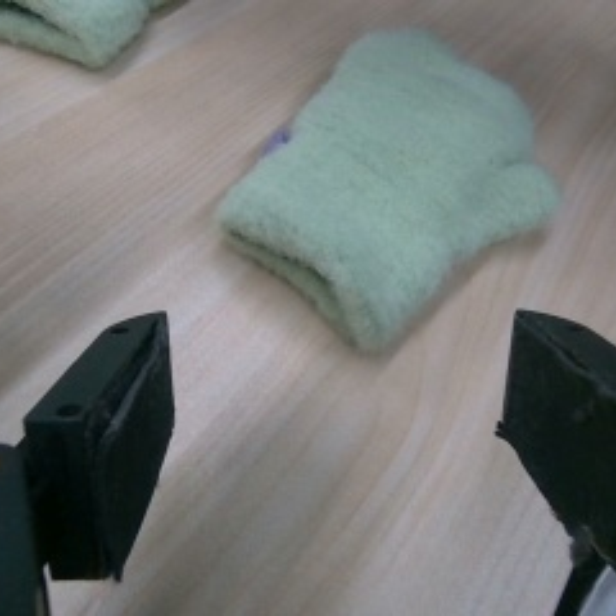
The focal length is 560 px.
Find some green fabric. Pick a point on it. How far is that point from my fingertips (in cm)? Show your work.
Where the fingertips would meet: at (345, 345), depth ≈ 11.4 cm
Green fabric: at (401, 183), depth ≈ 16.0 cm
Ahead = object depth - fingertip depth = 16.0 - 11.4 = 4.6 cm
Right of the fingertips ≈ 2.0 cm
Down from the fingertips ≈ -4.3 cm
Distance = √(ahead² + right² + down²) = √(4.6² + 2.0² + (-4.3)²) = 6.6 cm
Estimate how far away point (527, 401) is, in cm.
9.3
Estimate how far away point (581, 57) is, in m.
0.247
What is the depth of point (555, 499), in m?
0.084
